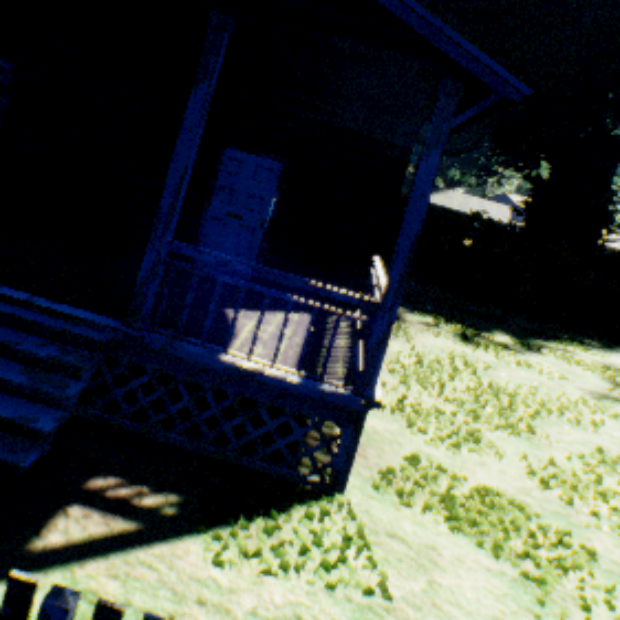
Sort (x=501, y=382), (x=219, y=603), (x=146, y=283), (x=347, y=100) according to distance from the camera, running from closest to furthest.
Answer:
(x=219, y=603) → (x=146, y=283) → (x=347, y=100) → (x=501, y=382)

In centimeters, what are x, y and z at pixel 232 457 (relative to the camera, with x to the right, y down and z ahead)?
(-79, 147, 783)

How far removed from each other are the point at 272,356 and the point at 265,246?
4.28 m

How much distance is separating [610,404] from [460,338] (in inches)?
164

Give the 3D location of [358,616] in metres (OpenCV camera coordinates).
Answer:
(0.39, 2.27, 5.88)

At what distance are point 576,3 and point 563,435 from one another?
1248 inches

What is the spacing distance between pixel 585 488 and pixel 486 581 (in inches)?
147

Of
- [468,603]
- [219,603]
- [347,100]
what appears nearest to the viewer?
[219,603]

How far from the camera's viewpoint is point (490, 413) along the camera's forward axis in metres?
12.5

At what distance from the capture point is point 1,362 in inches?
278

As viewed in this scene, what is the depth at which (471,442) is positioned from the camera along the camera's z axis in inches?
425

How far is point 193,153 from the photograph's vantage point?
725 centimetres

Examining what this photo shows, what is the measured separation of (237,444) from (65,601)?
4.82 metres

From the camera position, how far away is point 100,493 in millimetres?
6516

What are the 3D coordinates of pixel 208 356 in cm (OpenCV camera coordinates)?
(-103, 41, 747)

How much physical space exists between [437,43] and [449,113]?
0.83 m

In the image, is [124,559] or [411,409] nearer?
[124,559]

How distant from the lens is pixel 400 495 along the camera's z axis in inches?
321

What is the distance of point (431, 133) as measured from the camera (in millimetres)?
7011

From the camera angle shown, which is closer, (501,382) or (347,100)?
(347,100)

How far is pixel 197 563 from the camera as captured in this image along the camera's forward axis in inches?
234

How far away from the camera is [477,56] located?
6.26m
